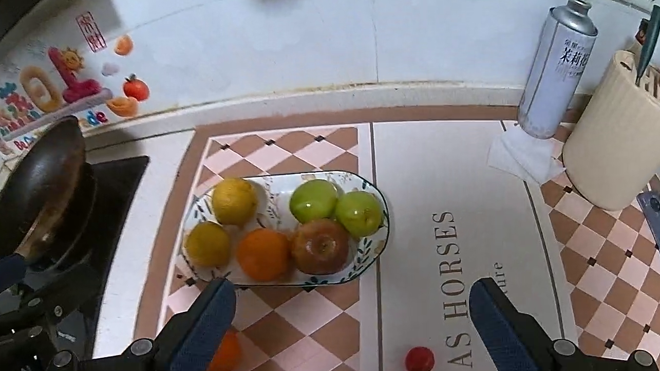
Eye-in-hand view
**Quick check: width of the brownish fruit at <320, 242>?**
Roughly 5.9cm

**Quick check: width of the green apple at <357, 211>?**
Roughly 5.4cm

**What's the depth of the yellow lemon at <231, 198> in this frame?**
Roughly 36.5cm

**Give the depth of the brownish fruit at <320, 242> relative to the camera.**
Roughly 31.9cm

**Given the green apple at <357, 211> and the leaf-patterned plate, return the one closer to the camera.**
The green apple

